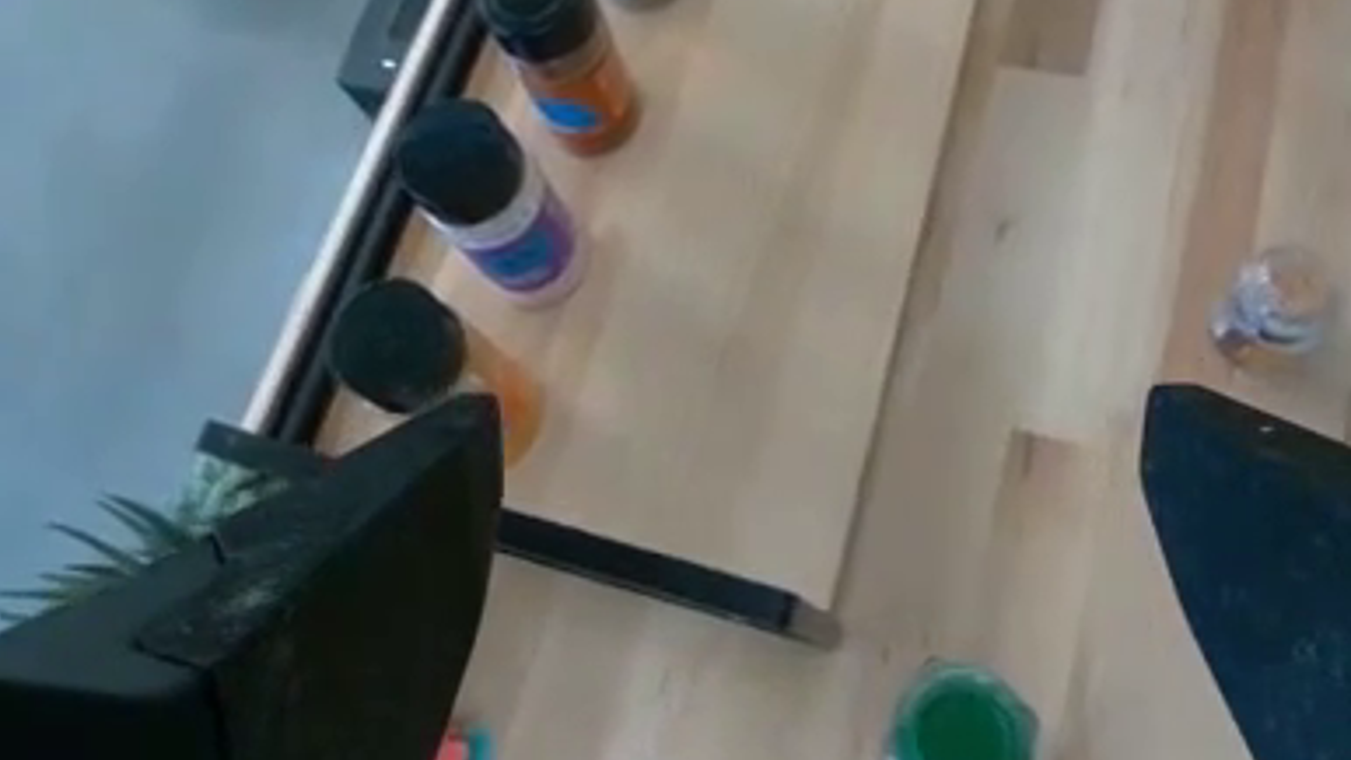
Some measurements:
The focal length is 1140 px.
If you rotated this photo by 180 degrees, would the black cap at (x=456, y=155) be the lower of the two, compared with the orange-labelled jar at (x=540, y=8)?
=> no
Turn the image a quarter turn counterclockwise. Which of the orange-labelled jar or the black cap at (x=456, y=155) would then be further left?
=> the orange-labelled jar
